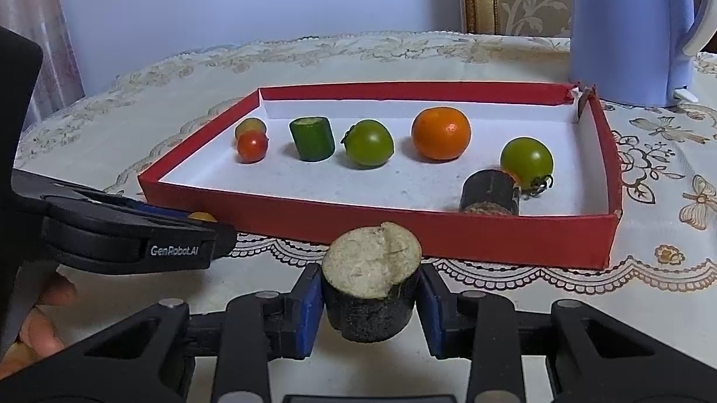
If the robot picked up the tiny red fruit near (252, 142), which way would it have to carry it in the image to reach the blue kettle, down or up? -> Up
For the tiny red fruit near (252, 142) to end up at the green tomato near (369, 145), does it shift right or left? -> Right
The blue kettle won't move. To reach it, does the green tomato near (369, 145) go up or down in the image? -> Up
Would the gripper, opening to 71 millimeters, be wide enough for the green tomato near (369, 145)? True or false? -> True
